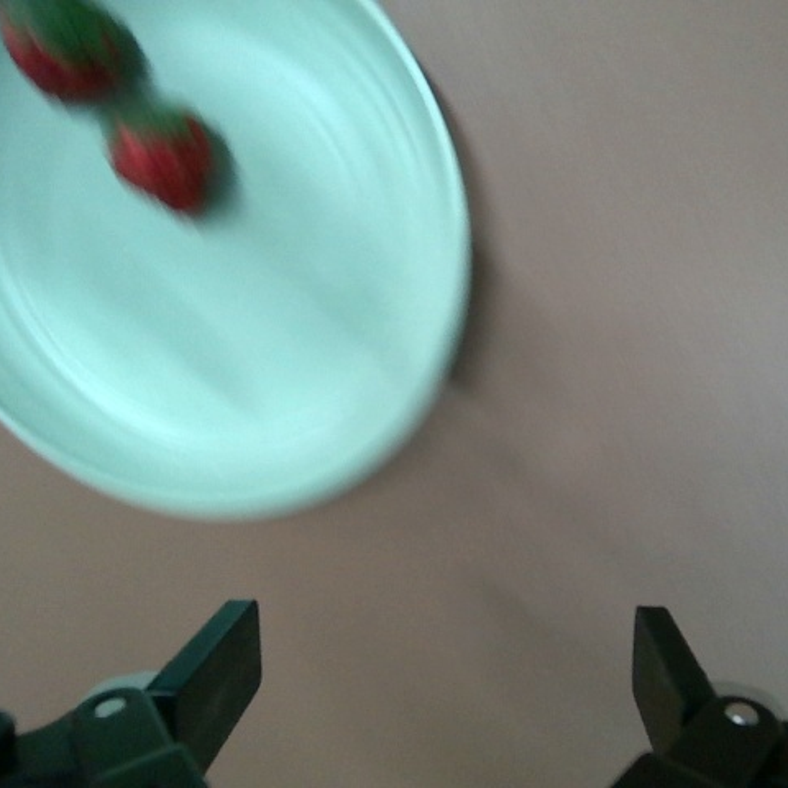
Q1. After a quarter turn to the right, which edge would the pale mint-green plate seen at (225, 365) be closer to, the bottom or top? Format: JSON
A1. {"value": "top"}

Q2. To centre the pale mint-green plate seen at (225, 365) in a zoomed-in view, which direction should the image itself be dragged, right or left? Format: JSON
A2. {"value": "right"}

